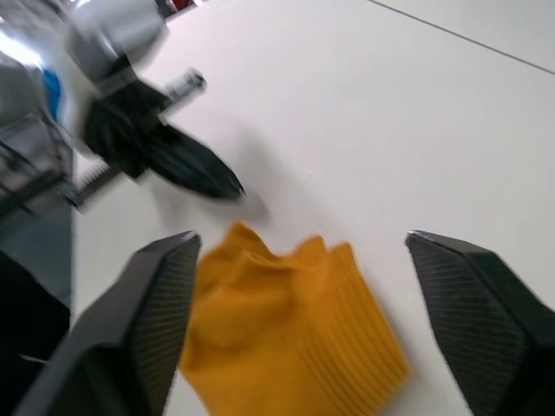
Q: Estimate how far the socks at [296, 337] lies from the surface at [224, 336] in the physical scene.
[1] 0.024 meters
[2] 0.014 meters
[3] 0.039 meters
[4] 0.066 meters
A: 3
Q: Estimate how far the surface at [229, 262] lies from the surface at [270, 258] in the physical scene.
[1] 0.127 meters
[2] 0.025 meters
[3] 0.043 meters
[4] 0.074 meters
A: 2
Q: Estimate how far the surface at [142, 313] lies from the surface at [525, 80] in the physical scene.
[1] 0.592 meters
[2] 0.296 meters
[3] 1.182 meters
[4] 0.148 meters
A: 2
